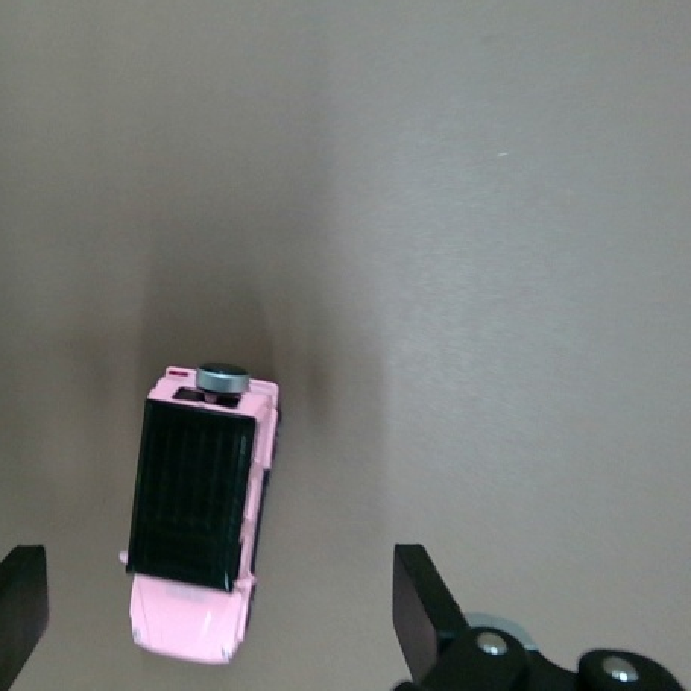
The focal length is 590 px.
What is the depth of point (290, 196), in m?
0.260
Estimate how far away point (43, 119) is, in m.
0.270
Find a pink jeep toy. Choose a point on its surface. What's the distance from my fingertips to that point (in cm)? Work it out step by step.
Where the fingertips would meet: pixel (221, 555), depth ≈ 16.4 cm
Pink jeep toy: pixel (211, 416), depth ≈ 21.9 cm
Forward = object depth - fingertip depth = 21.9 - 16.4 = 5.5 cm
Right of the fingertips ≈ -0.7 cm
Down from the fingertips ≈ -3.1 cm
Distance = sqrt(forward^2 + right^2 + down^2) = sqrt(5.5^2 + (-0.7)^2 + (-3.1)^2) = 6.4 cm
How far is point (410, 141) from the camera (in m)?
0.251
